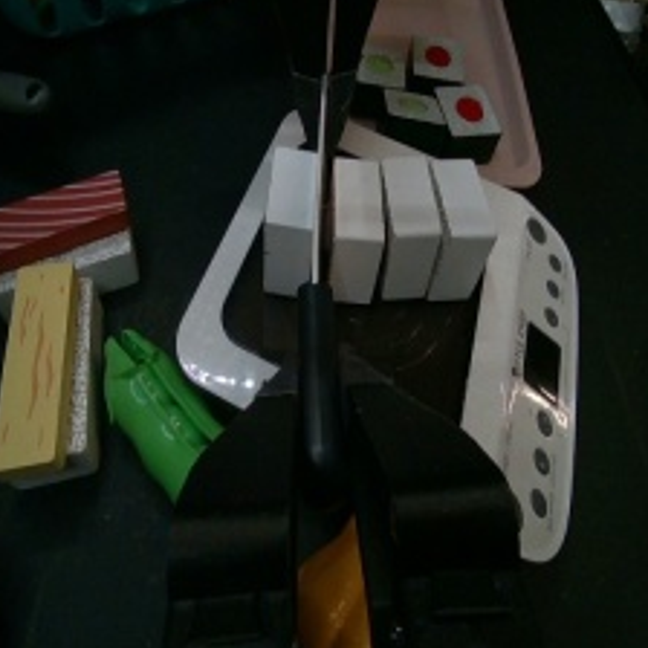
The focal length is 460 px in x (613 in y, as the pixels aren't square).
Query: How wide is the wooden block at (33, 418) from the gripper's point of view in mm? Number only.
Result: 25
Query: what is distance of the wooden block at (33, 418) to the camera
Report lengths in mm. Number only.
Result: 168
